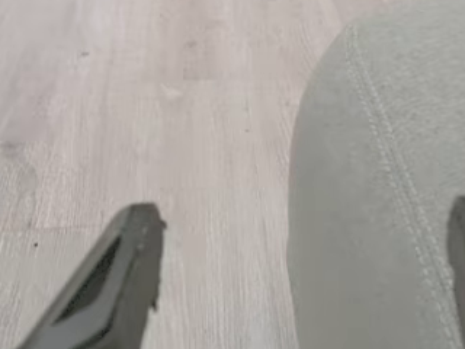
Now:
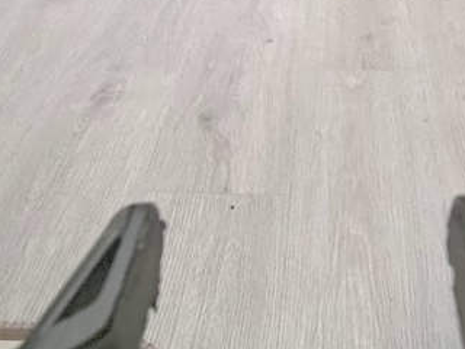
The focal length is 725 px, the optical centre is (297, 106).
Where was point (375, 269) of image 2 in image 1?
[189, 299]
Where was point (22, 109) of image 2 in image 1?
out of view
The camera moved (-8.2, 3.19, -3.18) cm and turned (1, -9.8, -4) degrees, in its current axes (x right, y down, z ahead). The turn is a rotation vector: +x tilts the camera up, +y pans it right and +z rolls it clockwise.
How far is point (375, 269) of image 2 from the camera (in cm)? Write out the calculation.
Same point in image 1: (189, 299)
Lens distortion: small
Without the rotation = (189, 299) rotated by (-1, 9.8, 4) degrees = (300, 307)
Disparity in x = 300 − 375 = -75 px
Pixels from centre = 300 − 297 = 3 px
Depth = (focal length × move right − pixels from centre × move ahead) / disparity = (725 × (-8.2) − 3 × (-3.18)) / (-75) = (-5945 − (-9.54)) / (-75) = -5935.46 / (-75) = 79.1 cm
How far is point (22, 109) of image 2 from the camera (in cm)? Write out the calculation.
Same point in image 1: out of view, so can't triangulate
Estimated depth ≈ 106.7 cm
